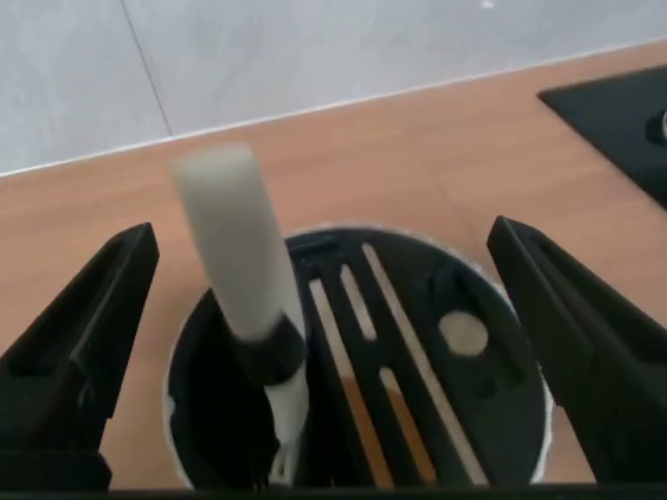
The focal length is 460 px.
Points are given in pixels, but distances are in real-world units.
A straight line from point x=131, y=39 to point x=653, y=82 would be 0.702 m long.
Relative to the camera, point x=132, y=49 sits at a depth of 0.551 m.
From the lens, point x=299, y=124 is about 0.633 m away.
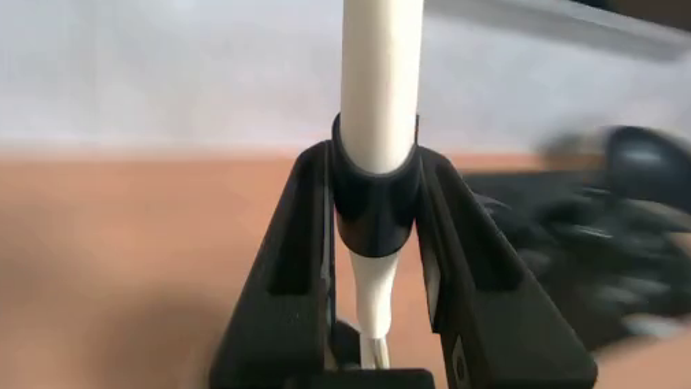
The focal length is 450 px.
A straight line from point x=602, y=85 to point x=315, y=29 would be 0.709 m long.
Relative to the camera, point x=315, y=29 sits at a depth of 0.687 m.
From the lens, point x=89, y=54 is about 0.588 m away.
